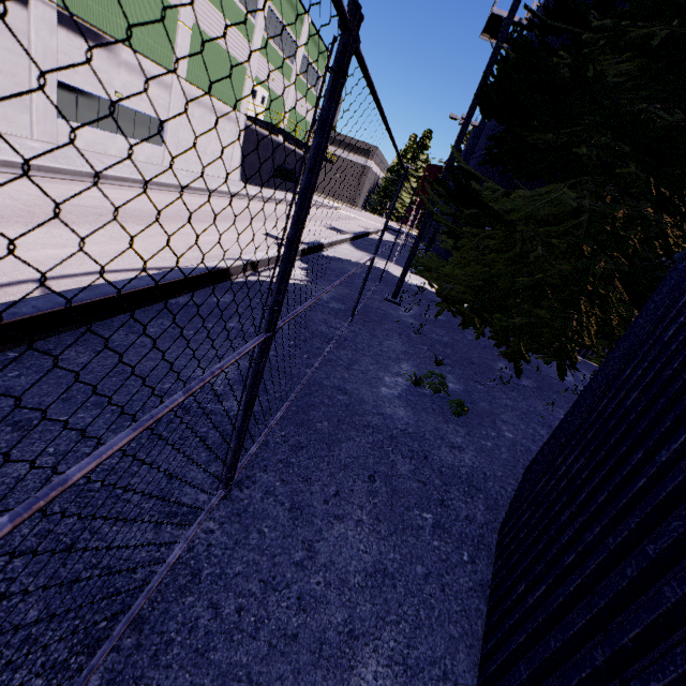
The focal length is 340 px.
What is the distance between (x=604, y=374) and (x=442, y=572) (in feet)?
7.74

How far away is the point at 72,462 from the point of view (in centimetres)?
259

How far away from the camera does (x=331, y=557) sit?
2.59 metres

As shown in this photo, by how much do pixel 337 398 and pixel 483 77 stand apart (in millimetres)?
7500

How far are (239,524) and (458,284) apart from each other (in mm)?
6457

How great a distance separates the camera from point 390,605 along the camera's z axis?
2.43 m

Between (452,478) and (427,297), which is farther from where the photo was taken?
(427,297)

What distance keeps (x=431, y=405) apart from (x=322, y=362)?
181 centimetres

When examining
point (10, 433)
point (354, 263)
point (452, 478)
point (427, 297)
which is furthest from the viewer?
point (354, 263)

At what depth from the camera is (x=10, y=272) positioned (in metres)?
4.89

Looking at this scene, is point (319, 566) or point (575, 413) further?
point (575, 413)

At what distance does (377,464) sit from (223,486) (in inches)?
65.6

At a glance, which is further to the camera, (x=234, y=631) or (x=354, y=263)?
(x=354, y=263)

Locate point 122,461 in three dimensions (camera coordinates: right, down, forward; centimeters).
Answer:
(-175, 94, 273)

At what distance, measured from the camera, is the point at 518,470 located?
449cm

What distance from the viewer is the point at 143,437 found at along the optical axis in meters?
2.99

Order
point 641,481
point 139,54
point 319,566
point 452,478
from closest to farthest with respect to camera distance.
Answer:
point 641,481, point 319,566, point 452,478, point 139,54

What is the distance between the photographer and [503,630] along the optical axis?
221 cm

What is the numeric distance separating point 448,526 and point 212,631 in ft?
7.09

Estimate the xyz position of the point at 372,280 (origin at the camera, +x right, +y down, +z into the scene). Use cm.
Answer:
(104, -221, 1209)

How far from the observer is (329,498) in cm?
307

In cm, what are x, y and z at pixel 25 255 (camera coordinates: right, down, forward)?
(-509, -140, 549)

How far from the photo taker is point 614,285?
6.29 metres
